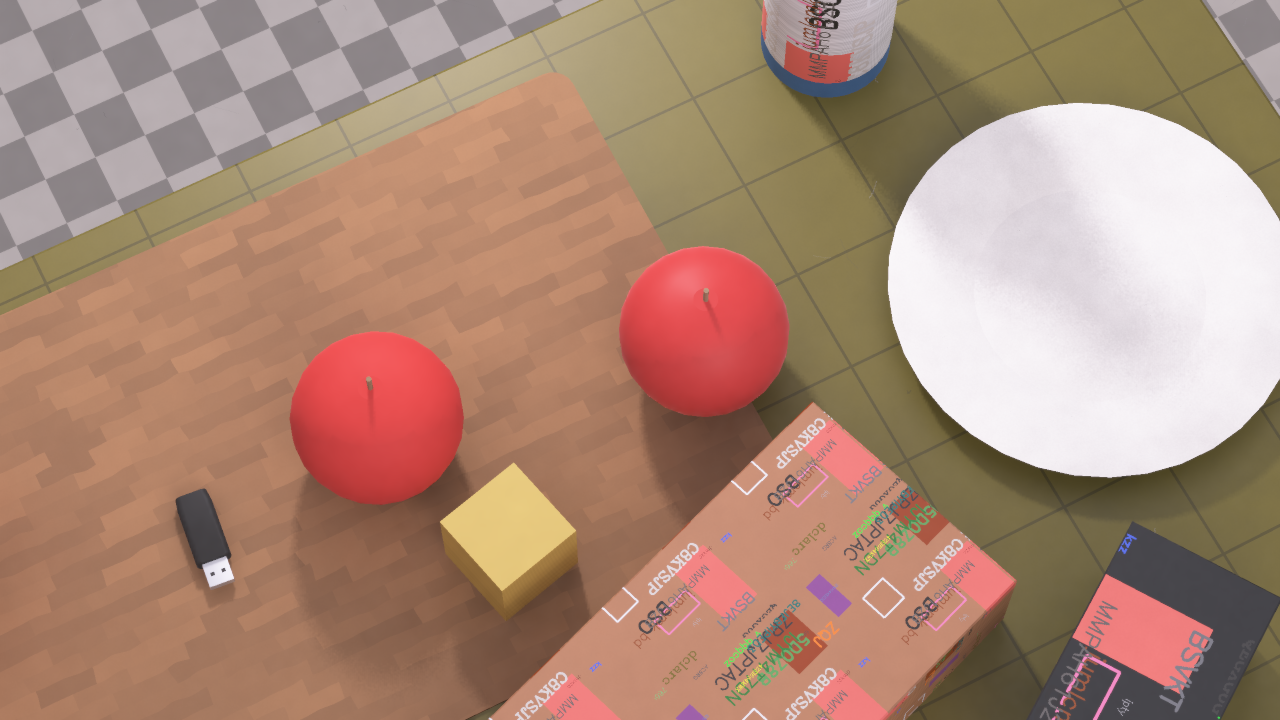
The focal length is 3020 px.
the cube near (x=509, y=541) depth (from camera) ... 136 cm.
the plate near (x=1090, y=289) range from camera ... 145 cm.
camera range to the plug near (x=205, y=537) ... 140 cm.
